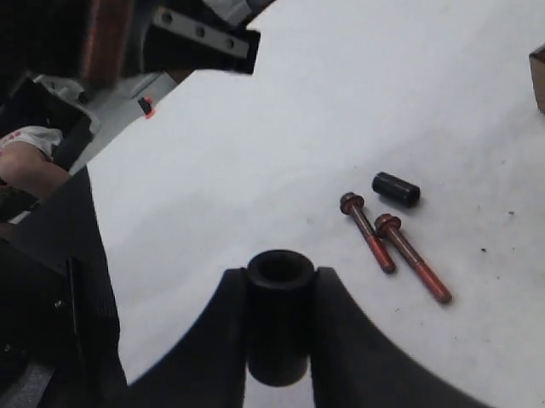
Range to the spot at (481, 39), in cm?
39.0
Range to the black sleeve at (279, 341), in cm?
10.4
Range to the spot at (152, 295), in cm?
40.8
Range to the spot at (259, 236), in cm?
38.2
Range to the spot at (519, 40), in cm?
36.5
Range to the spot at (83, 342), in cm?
41.4
